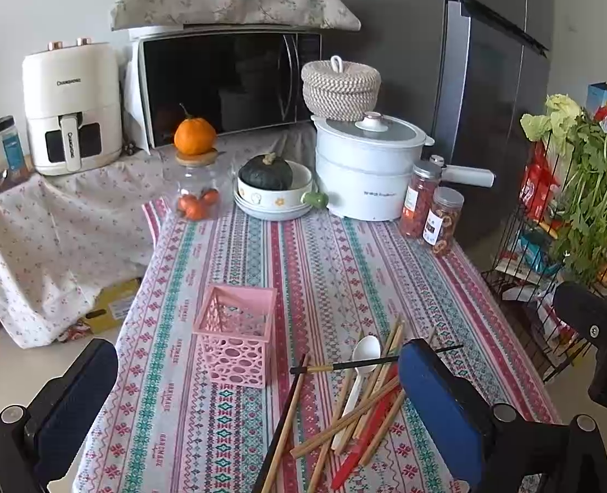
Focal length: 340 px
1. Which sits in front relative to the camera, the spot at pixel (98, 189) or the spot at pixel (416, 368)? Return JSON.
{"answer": "spot at pixel (416, 368)"}
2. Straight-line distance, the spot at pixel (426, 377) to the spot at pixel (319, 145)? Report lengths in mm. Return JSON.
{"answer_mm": 613}
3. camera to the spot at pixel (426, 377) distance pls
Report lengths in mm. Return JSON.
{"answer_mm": 93}
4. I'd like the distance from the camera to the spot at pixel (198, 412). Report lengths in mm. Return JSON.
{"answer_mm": 337}
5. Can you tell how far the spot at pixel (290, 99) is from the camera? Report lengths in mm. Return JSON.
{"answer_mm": 809}
